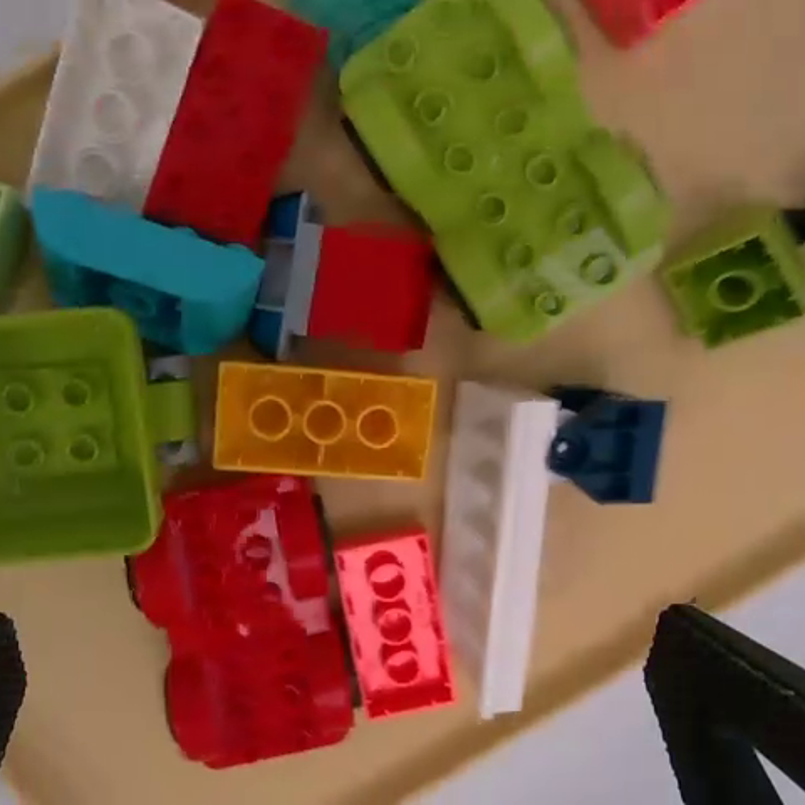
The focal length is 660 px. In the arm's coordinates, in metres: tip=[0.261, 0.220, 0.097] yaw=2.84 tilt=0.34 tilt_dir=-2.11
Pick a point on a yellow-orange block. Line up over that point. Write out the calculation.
Yellow-orange block: pixel (322, 420)
Going straight down, the gripper lands at: (308, 484)
Error right in the image: about 0.004 m
Error up in the image: about 0.019 m
Image right, in the arm's axes = (cos(yaw), sin(yaw)) = (cos(2.84), sin(2.84)) = (-0.955, 0.297)
Image up, in the arm's axes = (-sin(yaw), cos(yaw)) = (-0.297, -0.955)
Move = error right * image right + error up * image up = 0.004 * (-0.955, 0.297) + 0.019 * (-0.297, -0.955) = (-0.009, -0.017) m
Goal = tip + move = (0.261, 0.220) + (-0.009, -0.017) = (0.252, 0.203) m
Length of the move = sqrt((-0.009)^2 + (-0.017)^2) = 0.019 m
Lined up before moving (within 0.02 m)? 0.019 < 0.02, so yes
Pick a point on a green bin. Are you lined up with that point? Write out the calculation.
Green bin: pixel (20, 436)
Going straight down, the gripper lands at: (308, 484)
Error right in the image: about -0.080 m
Error up in the image: about 0.017 m
Image right, in the arm's axes = (cos(yaw), sin(yaw)) = (cos(2.84), sin(2.84)) = (-0.955, 0.297)
Image up, in the arm's axes = (-sin(yaw), cos(yaw)) = (-0.297, -0.955)
Move = error right * image right + error up * image up = -0.080 * (-0.955, 0.297) + 0.017 * (-0.297, -0.955) = (0.071, -0.040) m
Goal = tip + move = (0.261, 0.220) + (0.071, -0.040) = (0.332, 0.180) m
Length of the move = sqrt(0.071^2 + (-0.040)^2) = 0.081 m
Lined up (within 0.02 m)? 0.081 >= 0.02, so no
